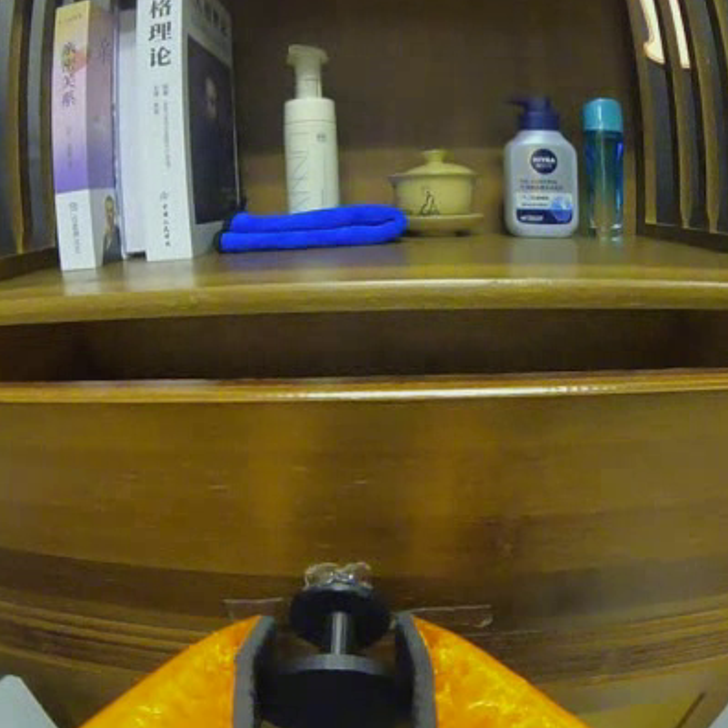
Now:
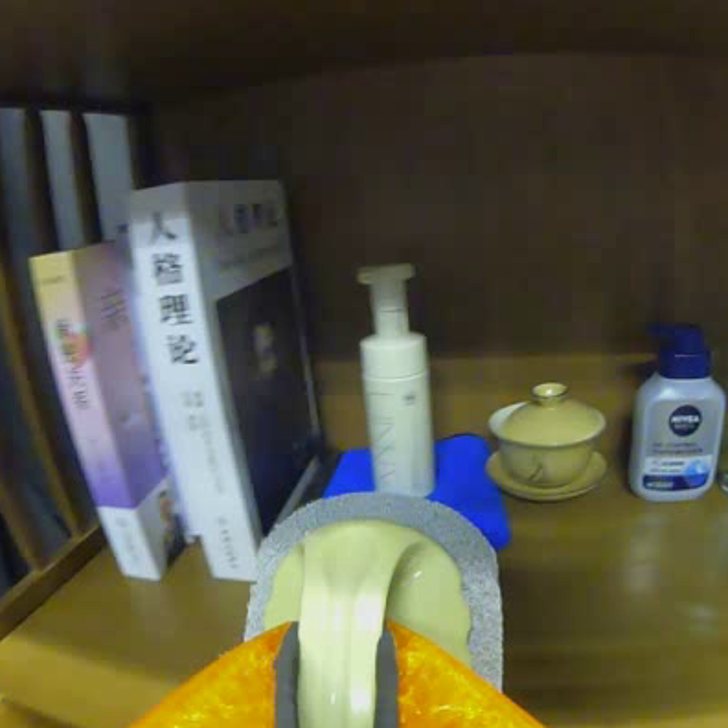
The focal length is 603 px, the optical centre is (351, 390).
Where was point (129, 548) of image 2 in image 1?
[74, 235]
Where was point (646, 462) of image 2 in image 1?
[517, 198]
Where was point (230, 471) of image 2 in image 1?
[179, 152]
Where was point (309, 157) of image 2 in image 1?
[253, 9]
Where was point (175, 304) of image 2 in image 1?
[162, 28]
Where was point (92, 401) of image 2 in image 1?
[78, 99]
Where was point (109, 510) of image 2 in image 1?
[65, 196]
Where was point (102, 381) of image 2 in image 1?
[88, 87]
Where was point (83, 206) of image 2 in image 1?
hidden
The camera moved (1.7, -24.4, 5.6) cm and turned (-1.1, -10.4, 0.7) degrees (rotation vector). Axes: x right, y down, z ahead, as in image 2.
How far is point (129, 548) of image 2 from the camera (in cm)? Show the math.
In image 1: (74, 235)
Lens distortion: too large to triangulate
Depth by eye ≈ 35.3 cm
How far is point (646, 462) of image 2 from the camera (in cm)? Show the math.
In image 1: (517, 198)
Lens distortion: too large to triangulate
Depth by eye ≈ 37.1 cm
